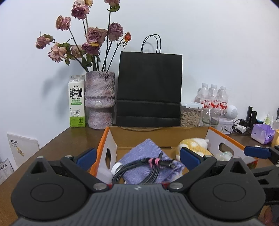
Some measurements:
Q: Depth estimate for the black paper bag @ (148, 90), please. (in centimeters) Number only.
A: 50.7
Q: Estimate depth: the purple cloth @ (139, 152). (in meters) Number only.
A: 0.280
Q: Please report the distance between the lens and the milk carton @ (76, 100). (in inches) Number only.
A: 20.7
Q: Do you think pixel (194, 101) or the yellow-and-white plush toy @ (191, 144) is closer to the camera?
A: yellow-and-white plush toy @ (191, 144)
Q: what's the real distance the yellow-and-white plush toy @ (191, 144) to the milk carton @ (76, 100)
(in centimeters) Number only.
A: 48.1
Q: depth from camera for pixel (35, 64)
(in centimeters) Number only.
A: 56.5
